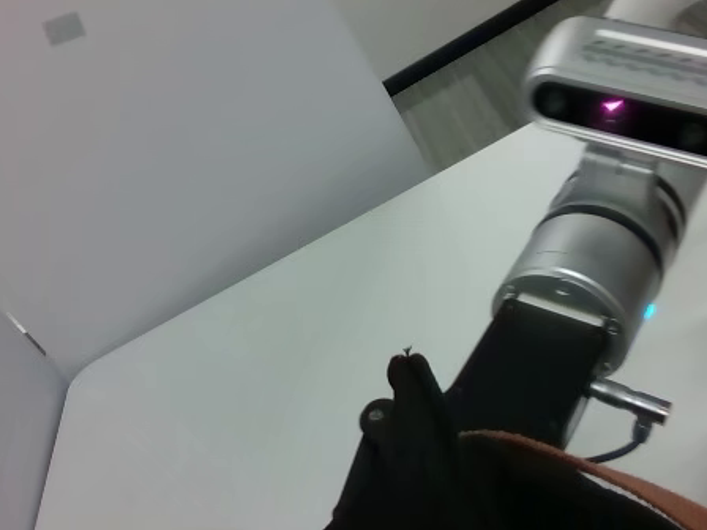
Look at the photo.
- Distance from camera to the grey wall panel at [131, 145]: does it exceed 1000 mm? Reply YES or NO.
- NO
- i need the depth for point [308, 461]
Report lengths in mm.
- 633 mm
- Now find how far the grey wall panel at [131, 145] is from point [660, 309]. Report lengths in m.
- 0.472 m
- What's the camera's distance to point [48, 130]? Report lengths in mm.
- 810 mm
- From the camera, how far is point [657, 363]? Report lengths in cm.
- 54.4 cm
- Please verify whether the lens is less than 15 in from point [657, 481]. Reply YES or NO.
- NO
